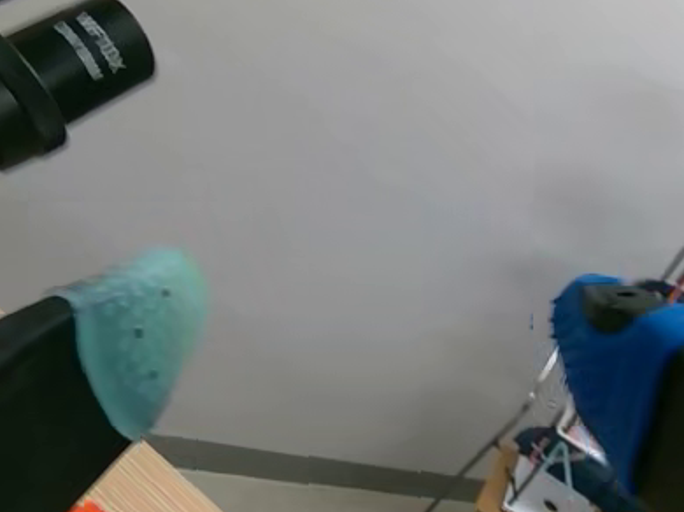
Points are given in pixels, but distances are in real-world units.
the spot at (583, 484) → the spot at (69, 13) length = 116 cm
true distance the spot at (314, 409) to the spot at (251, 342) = 24 cm
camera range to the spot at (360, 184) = 114 cm
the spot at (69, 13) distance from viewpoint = 20 cm
